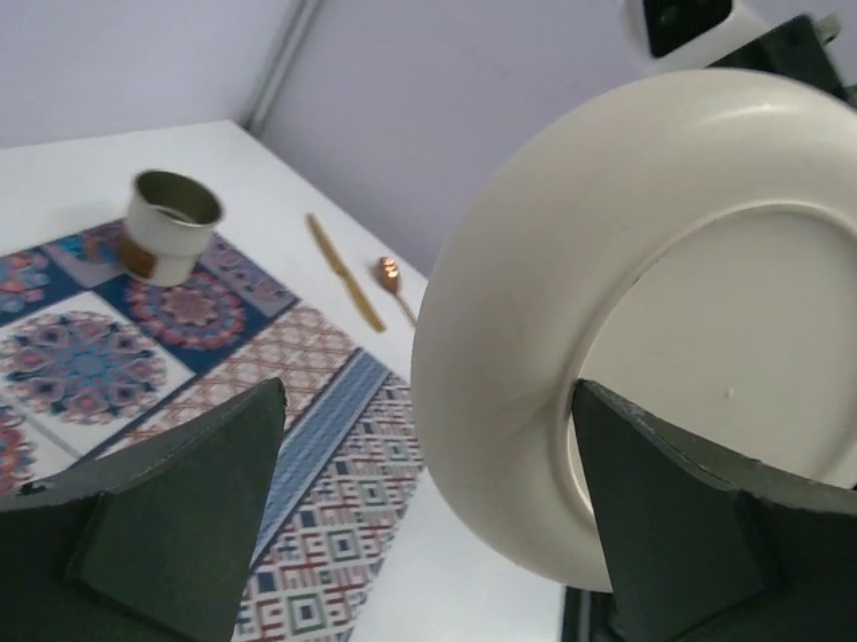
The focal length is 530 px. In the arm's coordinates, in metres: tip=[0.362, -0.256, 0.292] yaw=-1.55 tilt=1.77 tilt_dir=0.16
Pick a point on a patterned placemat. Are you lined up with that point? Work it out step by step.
Patterned placemat: pixel (111, 360)
Where the gripper would land, going straight down: (426, 389)
Gap right in the picture ≈ -0.114 m
Gap up in the picture ≈ 0.203 m
Picture right, in the arm's axes = (cos(yaw), sin(yaw)) = (cos(-1.55), sin(-1.55)) = (0.021, -1.000)
Picture up, in the arm's axes = (-sin(yaw), cos(yaw)) = (1.000, 0.021)
Move = gap right × picture right + gap up × picture up = -0.114 × (0.021, -1.000) + 0.203 × (1.000, 0.021) = (0.201, 0.118) m
Target = tip + move = (0.362, -0.256) + (0.201, 0.118) = (0.563, -0.138) m
Length of the move = √(0.201² + 0.118²) = 0.233 m
Lined up (within 0.02 m)? 0.233 ≥ 0.02, so no
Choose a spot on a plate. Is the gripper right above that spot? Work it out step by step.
Plate: pixel (659, 253)
Where the gripper would land, going straight down: (426, 389)
Gap right in the picture ≈ 0.027 m
Gap up in the picture ≈ 0.007 m
Picture right, in the arm's axes = (cos(yaw), sin(yaw)) = (cos(-1.55), sin(-1.55)) = (0.021, -1.000)
Picture up, in the arm's axes = (-sin(yaw), cos(yaw)) = (1.000, 0.021)
Move = gap right × picture right + gap up × picture up = 0.027 × (0.021, -1.000) + 0.007 × (1.000, 0.021) = (0.008, -0.027) m
Target = tip + move = (0.362, -0.256) + (0.008, -0.027) = (0.370, -0.283) m
Length of the move = √(0.008² + (-0.027)²) = 0.028 m
Lined up (within 0.02 m)? 0.028 ≥ 0.02, so no
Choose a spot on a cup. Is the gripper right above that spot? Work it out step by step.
Cup: pixel (168, 237)
Where the gripper would land, going straight down: (426, 389)
Gap right in the picture ≈ -0.127 m
Gap up in the picture ≈ 0.297 m
Picture right, in the arm's axes = (cos(yaw), sin(yaw)) = (cos(-1.55), sin(-1.55)) = (0.021, -1.000)
Picture up, in the arm's axes = (-sin(yaw), cos(yaw)) = (1.000, 0.021)
Move = gap right × picture right + gap up × picture up = -0.127 × (0.021, -1.000) + 0.297 × (1.000, 0.021) = (0.294, 0.133) m
Target = tip + move = (0.362, -0.256) + (0.294, 0.133) = (0.656, -0.123) m
Length of the move = √(0.294² + 0.133²) = 0.323 m
Lined up (within 0.02 m)? 0.323 ≥ 0.02, so no
